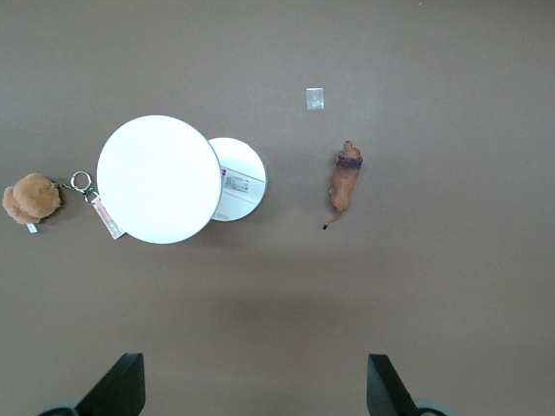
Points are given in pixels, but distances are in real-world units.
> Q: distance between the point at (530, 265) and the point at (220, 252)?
469 millimeters
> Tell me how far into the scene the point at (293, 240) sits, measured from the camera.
574 millimeters
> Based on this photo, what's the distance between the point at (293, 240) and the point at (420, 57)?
319 millimeters
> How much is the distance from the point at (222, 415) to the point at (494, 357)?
444 millimeters
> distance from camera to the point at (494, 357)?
579 millimeters
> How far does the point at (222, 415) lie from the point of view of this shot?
609 millimeters
